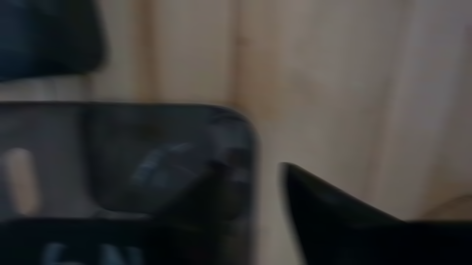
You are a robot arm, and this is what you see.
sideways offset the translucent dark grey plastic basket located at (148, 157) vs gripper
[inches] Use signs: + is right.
-4
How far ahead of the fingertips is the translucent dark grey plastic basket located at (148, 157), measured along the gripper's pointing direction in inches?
5
